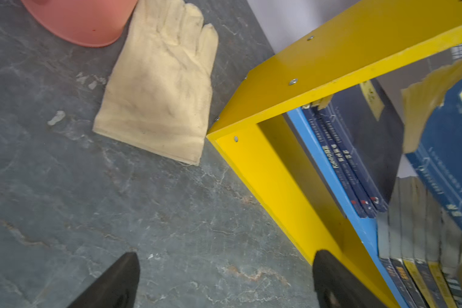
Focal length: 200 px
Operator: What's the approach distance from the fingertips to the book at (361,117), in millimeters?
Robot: 180 millimeters
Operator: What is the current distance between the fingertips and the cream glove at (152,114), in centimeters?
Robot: 20.2 centimeters
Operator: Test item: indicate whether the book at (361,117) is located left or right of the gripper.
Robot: right
